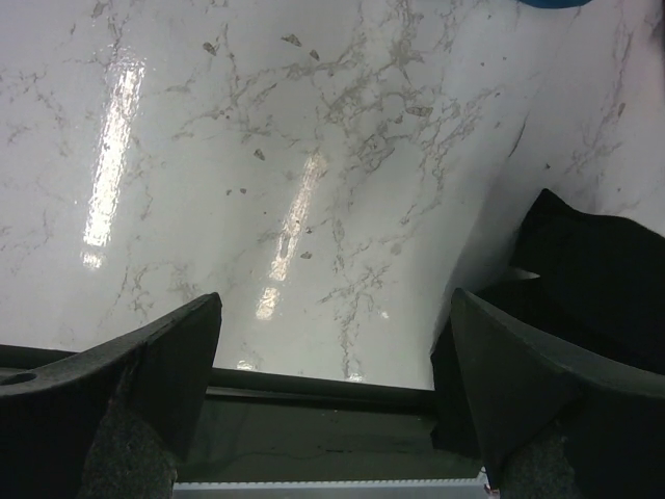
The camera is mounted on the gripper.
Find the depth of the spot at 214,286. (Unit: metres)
0.374 m
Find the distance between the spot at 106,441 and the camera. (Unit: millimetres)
77 mm
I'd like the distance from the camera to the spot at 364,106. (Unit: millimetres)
349 mm
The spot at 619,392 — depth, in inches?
2.5 in
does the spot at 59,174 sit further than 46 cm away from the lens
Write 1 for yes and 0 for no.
0
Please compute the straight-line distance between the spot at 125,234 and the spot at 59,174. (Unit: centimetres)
6.3 cm
